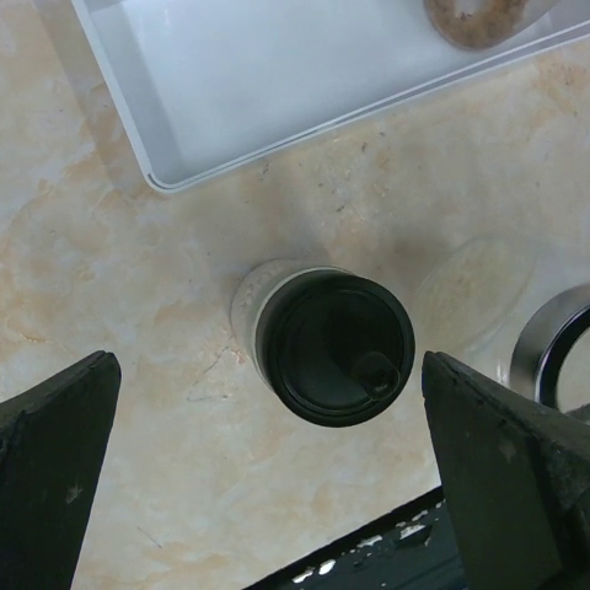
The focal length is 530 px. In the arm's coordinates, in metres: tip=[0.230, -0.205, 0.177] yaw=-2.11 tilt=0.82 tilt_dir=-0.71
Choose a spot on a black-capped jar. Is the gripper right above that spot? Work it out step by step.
Black-capped jar: at (336, 348)
Going straight down, the gripper lands at: (216, 310)
Gap right in the picture ~ 0.037 m
Gap up in the picture ~ -0.005 m
Picture right, in the arm's axes = (cos(yaw), sin(yaw)) = (cos(-2.11), sin(-2.11)) = (-0.513, -0.858)
Picture up, in the arm's axes = (-sin(yaw), cos(yaw)) = (0.858, -0.513)
Move = gap right * picture right + gap up * picture up = 0.037 * (-0.513, -0.858) + (-0.005) * (0.858, -0.513) = (-0.023, -0.029) m
Target = tip + move = (0.230, -0.205) + (-0.023, -0.029) = (0.207, -0.234) m
Distance to move = sqrt((-0.023)**2 + (-0.029)**2) = 0.037 m
Lined up (within 0.02 m)? 0.037 >= 0.02, so no
